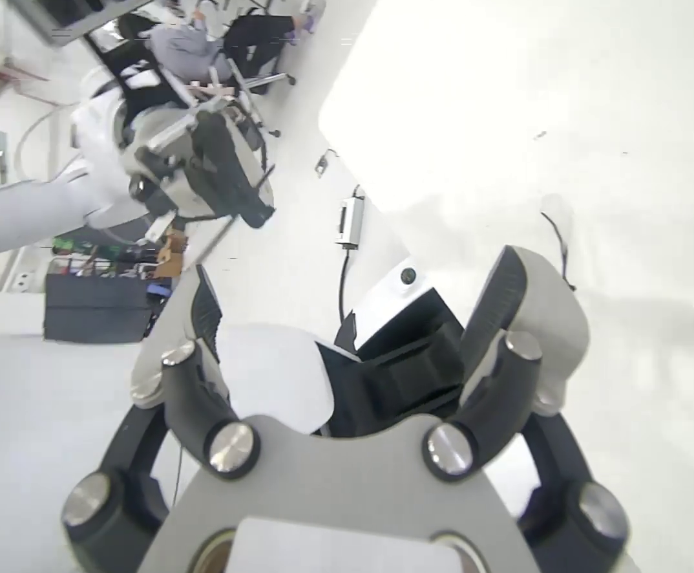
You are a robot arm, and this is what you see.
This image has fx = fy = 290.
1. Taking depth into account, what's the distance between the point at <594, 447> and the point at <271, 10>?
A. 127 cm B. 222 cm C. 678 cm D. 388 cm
D.
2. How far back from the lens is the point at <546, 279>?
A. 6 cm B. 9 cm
B.
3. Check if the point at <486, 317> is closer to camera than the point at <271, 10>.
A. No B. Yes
B.
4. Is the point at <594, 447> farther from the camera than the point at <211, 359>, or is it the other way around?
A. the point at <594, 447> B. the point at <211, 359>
A.
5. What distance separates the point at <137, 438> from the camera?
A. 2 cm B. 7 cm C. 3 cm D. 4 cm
B.
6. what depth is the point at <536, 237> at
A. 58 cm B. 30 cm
B.
